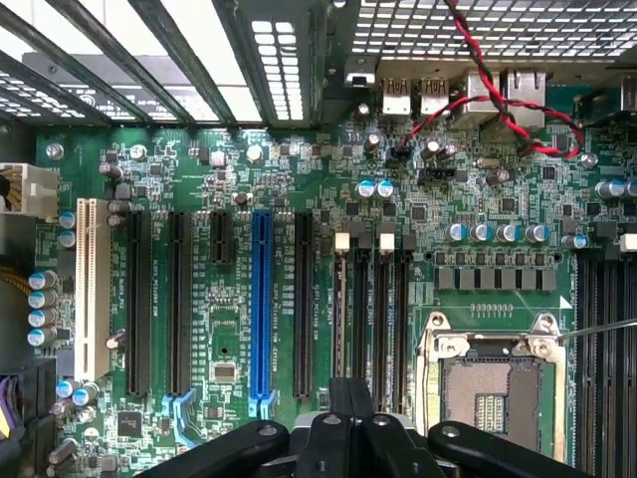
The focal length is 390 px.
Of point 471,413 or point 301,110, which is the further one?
point 471,413

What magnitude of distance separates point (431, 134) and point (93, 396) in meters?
0.214

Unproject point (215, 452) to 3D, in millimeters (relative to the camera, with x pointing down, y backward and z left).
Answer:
(45, -83, 22)

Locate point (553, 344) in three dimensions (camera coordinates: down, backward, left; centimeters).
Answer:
(5.1, -19.6, -11.9)

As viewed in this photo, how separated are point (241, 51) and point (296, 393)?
149mm

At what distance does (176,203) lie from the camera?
197 millimetres

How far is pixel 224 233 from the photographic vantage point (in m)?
0.188

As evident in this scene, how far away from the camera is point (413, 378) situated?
198mm

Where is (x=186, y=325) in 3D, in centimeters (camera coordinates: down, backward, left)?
(4.1, -19.5, 6.5)

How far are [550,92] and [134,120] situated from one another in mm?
203

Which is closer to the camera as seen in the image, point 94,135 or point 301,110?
point 301,110

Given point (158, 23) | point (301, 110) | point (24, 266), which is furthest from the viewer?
point (24, 266)

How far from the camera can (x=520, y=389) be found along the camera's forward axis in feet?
0.648

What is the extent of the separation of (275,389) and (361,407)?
0.319 feet

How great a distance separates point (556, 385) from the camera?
0.198 m

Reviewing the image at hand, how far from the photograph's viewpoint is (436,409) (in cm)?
19.7

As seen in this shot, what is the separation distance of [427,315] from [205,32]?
15.7 centimetres

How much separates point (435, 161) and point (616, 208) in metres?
0.098

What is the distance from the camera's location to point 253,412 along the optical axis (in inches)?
7.20

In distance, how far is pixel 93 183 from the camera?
196 mm

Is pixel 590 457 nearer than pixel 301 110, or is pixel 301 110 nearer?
pixel 301 110

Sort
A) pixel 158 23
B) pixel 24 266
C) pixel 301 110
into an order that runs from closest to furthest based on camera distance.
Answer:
pixel 158 23 < pixel 301 110 < pixel 24 266

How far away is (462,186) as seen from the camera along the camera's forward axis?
19.9cm
